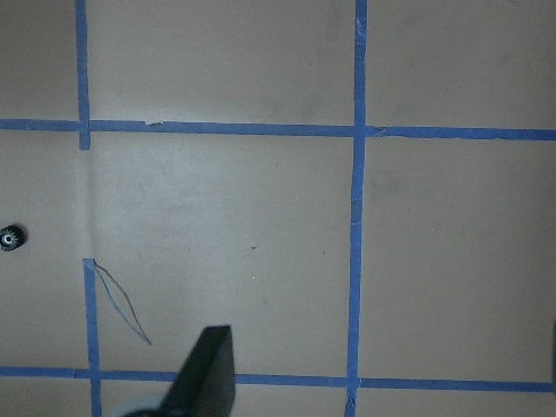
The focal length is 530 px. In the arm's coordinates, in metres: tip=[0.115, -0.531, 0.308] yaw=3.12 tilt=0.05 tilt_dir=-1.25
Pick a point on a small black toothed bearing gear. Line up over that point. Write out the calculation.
Small black toothed bearing gear: pixel (13, 236)
Going straight down, the gripper lands at: (371, 185)
Error right in the image: about -0.326 m
Error up in the image: about -0.040 m
Image right, in the arm's axes = (cos(yaw), sin(yaw)) = (cos(3.12), sin(3.12)) = (-1.000, 0.022)
Image up, in the arm's axes = (-sin(yaw), cos(yaw)) = (-0.022, -1.000)
Move = error right * image right + error up * image up = -0.326 * (-1.000, 0.022) + (-0.040) * (-0.022, -1.000) = (0.327, 0.033) m
New position = tip + move = (0.115, -0.531) + (0.327, 0.033) = (0.442, -0.498) m
Distance to move = sqrt(0.327^2 + 0.033^2) = 0.329 m
Lined up already (within 0.02 m)? 0.329 >= 0.02, so no
